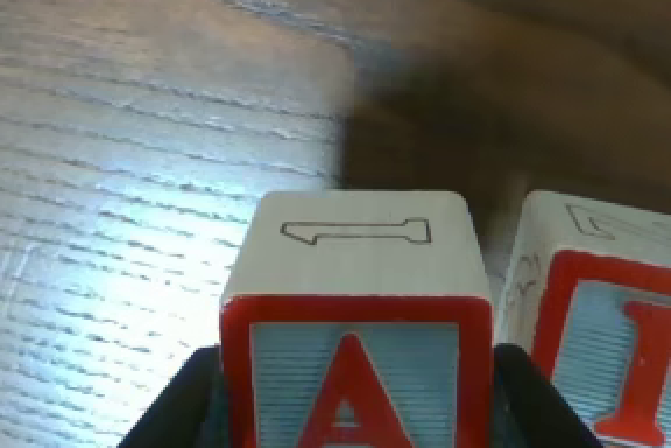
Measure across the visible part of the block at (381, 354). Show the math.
Physical size ≈ 2.9 cm
Edges: (222, 354), (490, 354)
Size in pixels = 490 - 222 = 268 px
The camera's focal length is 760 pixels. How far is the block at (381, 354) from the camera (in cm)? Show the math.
Depth = focal length * physical size / size in pixels = 760 * 2.9 / 268 = 8.2 cm
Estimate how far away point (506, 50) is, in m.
0.124
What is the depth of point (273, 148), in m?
0.131
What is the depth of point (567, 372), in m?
0.100
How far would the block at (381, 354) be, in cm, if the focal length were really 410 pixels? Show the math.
Depth = focal length * physical size / size in pixels = 410 * 2.9 / 268 = 4.4 cm
